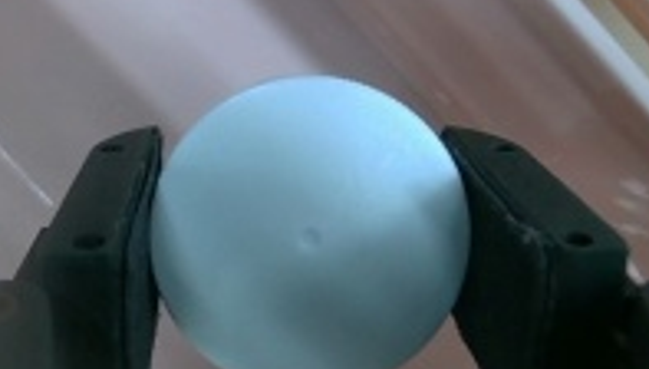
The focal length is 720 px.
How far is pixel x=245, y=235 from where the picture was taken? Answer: About 8.7 centimetres
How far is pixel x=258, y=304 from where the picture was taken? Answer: About 8.7 centimetres
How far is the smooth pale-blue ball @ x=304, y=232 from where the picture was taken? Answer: About 8.7 centimetres
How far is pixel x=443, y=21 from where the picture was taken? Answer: About 21.2 centimetres
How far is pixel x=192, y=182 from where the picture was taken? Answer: About 8.8 centimetres
